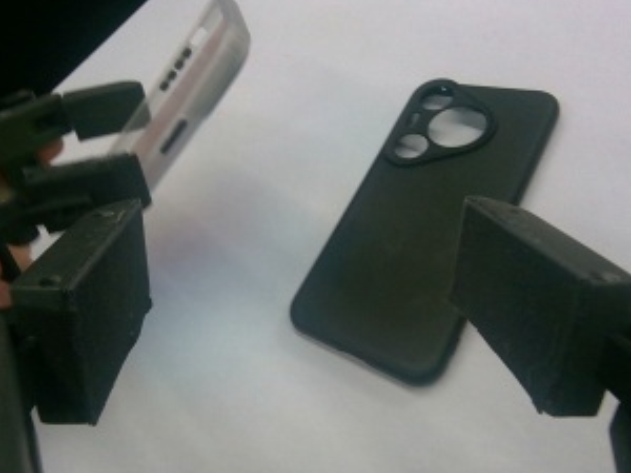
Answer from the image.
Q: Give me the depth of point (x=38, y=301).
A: 0.065 m.
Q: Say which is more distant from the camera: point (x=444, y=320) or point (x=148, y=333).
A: Point (x=148, y=333).
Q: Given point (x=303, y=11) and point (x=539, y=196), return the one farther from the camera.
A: Point (x=303, y=11).
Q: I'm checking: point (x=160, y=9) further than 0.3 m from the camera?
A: Yes.
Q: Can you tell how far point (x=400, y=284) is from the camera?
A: 0.213 m.
